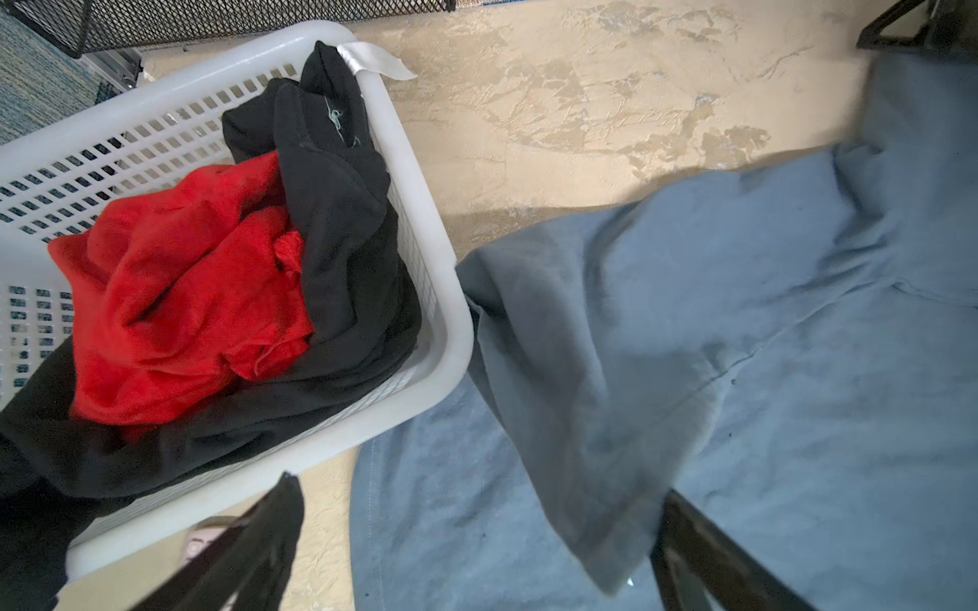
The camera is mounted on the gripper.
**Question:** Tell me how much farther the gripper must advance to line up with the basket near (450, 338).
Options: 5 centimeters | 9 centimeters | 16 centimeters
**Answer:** 9 centimeters

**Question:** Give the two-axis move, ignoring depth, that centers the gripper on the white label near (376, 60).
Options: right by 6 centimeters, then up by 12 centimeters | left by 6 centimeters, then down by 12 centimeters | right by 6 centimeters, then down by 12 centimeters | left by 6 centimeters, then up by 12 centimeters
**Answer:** left by 6 centimeters, then up by 12 centimeters

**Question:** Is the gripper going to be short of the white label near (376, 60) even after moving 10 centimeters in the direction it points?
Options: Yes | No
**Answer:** Yes

